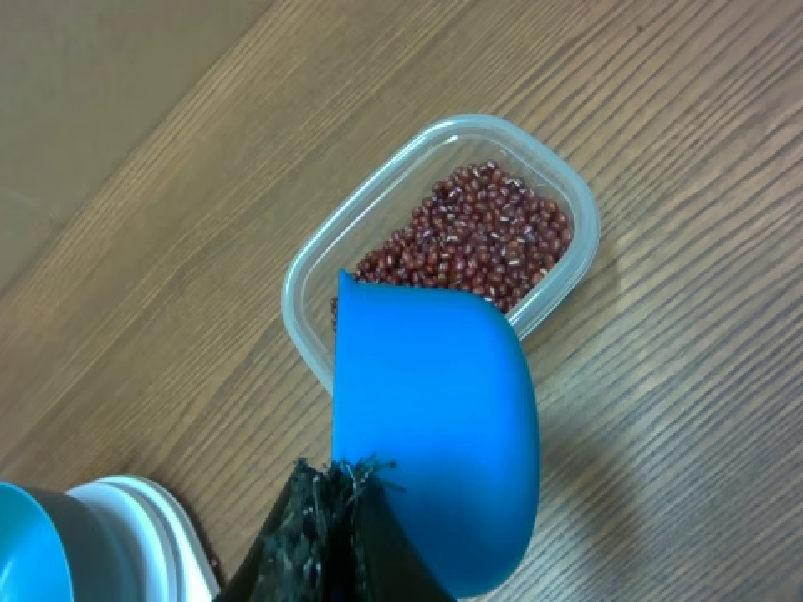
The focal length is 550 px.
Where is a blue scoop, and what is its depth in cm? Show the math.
Location: (432, 377)
Opposite edges: (334, 432), (538, 440)
Size in pixels = √((538 - 334)² + (440 - 432)²) = 204 px
Real size ≈ 4.3 cm
Depth = focal length × real size / size in pixels = 550 × 4.3 / 204 = 11.6 cm
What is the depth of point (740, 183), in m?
0.281
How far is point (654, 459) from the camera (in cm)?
26.4
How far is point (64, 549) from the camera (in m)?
0.281
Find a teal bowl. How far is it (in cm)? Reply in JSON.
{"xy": [12, 542], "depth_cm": 35.9}
